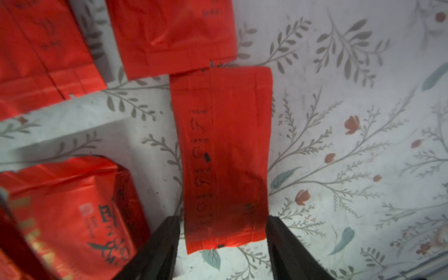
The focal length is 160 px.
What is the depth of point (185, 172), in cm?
8.3
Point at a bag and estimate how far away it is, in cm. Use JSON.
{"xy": [221, 99], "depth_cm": 7.9}
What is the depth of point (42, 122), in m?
0.079
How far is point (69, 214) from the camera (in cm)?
7.7
